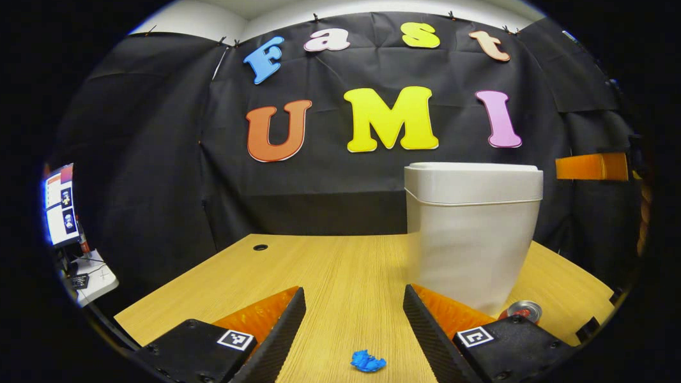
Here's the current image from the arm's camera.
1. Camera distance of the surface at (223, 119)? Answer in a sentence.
From the viewpoint of this photo, the surface at (223, 119) is 776 millimeters away.
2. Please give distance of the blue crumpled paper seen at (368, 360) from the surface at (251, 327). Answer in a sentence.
The blue crumpled paper seen at (368, 360) and the surface at (251, 327) sit about 229 millimeters from each other.
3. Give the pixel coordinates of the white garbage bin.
(472, 239)
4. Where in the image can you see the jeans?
I can't spot any jeans.
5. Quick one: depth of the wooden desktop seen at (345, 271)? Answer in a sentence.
The camera sees the wooden desktop seen at (345, 271) at a depth of 460 millimeters.
